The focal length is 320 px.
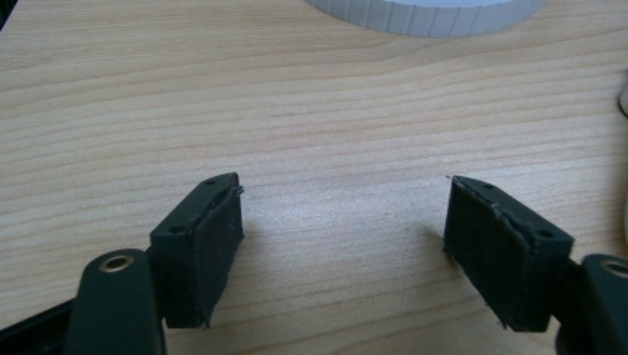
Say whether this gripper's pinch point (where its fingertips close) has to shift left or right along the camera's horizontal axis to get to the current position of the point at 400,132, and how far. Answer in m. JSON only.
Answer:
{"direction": "right", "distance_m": 0.024}

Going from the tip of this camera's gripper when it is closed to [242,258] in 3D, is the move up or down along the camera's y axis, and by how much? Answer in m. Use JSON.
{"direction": "down", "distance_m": 0.019}

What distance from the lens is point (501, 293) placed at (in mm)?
69

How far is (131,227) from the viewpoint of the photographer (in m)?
0.11

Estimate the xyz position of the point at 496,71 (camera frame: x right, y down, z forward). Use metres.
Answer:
(0.083, -0.048, 0.144)

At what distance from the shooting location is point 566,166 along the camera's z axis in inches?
4.70

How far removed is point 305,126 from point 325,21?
68 mm

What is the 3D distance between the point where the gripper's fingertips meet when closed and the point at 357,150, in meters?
0.02

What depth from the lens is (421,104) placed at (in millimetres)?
134

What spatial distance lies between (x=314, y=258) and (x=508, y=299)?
54 mm

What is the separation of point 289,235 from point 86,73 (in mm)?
119

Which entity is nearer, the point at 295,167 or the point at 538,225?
the point at 538,225

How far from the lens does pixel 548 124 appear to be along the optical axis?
0.13 m

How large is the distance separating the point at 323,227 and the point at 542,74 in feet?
0.41

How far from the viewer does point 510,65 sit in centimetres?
14.6

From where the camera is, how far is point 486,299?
0.07 m

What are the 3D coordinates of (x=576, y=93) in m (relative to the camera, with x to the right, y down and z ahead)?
(0.115, -0.036, 0.138)

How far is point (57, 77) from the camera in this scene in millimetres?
139

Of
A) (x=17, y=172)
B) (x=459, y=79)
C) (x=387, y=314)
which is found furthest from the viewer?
(x=459, y=79)

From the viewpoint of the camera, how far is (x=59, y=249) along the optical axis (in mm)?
103

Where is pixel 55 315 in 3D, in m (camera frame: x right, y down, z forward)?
(-0.050, 0.027, 0.061)

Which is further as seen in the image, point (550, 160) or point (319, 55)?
point (319, 55)

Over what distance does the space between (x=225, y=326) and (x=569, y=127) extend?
14.8cm

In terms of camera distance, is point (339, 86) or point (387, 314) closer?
point (387, 314)

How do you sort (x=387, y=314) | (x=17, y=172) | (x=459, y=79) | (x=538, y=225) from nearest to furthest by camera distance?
(x=538, y=225)
(x=387, y=314)
(x=17, y=172)
(x=459, y=79)

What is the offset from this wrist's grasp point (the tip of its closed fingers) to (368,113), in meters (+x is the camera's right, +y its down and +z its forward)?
(0.012, -0.033, 0.019)
